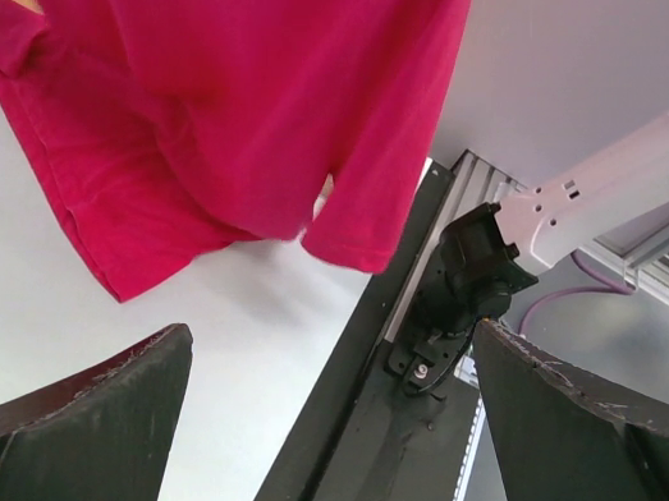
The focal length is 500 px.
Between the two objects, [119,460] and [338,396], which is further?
[338,396]

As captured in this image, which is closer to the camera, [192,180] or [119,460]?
[119,460]

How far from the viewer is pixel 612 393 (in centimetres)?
9.0

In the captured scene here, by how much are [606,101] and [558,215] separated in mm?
335

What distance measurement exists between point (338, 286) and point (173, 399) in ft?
1.352

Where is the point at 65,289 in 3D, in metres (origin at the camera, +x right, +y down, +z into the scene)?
(-0.236, 0.034, 0.436)

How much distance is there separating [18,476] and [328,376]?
0.421m

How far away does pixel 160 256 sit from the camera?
482 millimetres

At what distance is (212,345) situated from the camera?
453 millimetres

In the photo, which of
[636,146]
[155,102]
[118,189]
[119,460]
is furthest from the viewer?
[155,102]

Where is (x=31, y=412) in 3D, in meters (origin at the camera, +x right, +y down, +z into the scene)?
(-0.050, 0.027, 0.081)

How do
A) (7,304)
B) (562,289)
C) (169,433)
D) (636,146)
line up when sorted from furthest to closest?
(562,289) → (7,304) → (636,146) → (169,433)

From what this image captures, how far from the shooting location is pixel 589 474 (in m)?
0.081

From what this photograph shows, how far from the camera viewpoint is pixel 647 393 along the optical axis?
60.5 centimetres

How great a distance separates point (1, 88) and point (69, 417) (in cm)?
58.3

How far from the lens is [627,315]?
2.224 ft

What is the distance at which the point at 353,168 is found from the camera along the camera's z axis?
344mm

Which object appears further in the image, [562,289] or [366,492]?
[562,289]

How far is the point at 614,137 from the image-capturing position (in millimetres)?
668

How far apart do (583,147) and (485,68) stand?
0.176m

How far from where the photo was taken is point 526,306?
2.029 ft

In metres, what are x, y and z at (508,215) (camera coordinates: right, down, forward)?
(0.152, -0.030, 0.438)

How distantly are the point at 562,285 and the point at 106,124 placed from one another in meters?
0.594
